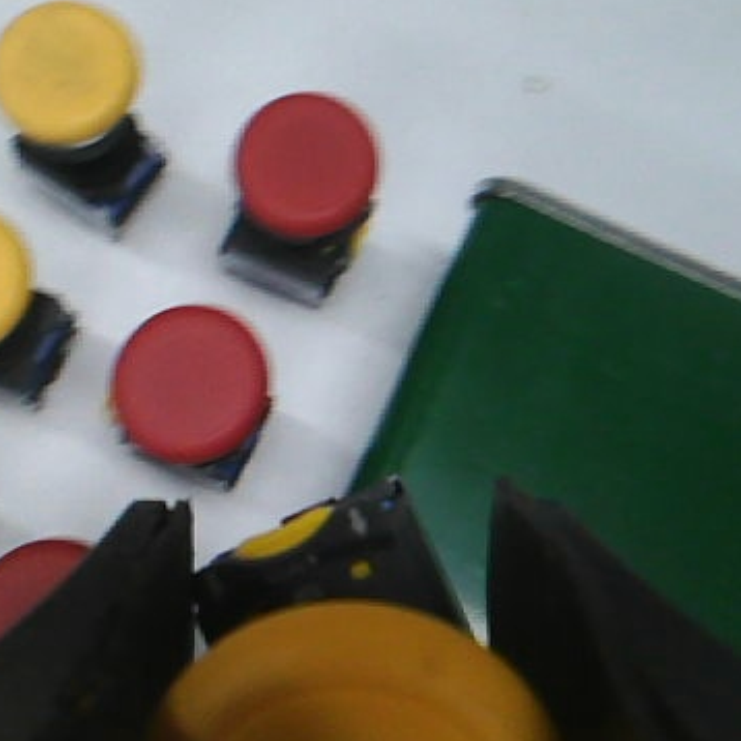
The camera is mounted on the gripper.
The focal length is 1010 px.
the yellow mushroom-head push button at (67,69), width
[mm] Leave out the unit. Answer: 29
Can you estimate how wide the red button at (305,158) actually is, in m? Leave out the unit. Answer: 0.035
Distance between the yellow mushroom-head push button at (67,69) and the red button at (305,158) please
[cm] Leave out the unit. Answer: 6.4
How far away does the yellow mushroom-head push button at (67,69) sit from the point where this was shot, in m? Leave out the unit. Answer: 0.258
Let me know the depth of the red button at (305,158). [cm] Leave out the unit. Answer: 25.8
